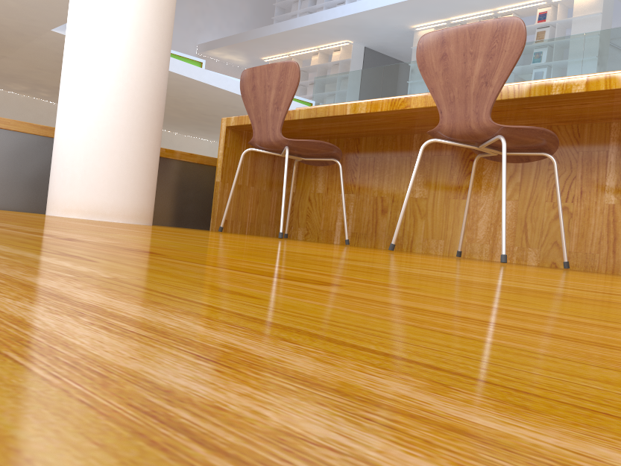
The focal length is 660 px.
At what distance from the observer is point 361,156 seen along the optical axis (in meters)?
3.34

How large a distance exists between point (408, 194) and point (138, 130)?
1.22 meters

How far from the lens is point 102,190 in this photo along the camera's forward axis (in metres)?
2.63

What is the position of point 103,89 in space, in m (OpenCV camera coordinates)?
(-0.82, -0.56, 2.63)

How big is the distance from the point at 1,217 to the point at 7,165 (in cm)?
205

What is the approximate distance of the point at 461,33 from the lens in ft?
6.39

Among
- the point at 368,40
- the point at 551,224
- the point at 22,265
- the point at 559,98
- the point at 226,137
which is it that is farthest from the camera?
the point at 368,40

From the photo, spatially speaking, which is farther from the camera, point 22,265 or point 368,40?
point 368,40

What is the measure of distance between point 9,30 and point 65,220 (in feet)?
29.9

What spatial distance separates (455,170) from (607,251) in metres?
0.77

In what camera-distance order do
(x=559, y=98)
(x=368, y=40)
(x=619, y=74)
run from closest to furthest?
(x=619, y=74), (x=559, y=98), (x=368, y=40)

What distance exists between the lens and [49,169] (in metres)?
3.14

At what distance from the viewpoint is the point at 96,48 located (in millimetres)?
2628

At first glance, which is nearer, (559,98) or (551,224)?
(559,98)

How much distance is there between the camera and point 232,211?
353cm

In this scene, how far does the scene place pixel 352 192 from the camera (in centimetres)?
337

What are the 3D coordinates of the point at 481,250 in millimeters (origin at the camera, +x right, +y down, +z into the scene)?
(720, 72, 2768)

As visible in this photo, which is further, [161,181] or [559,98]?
[161,181]

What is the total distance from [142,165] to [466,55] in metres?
1.41

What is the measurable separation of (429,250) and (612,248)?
83cm

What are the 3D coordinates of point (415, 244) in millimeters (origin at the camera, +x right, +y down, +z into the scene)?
(485, 55, 3035)

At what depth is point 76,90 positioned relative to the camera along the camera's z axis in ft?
8.67

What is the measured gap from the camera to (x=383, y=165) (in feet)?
10.6
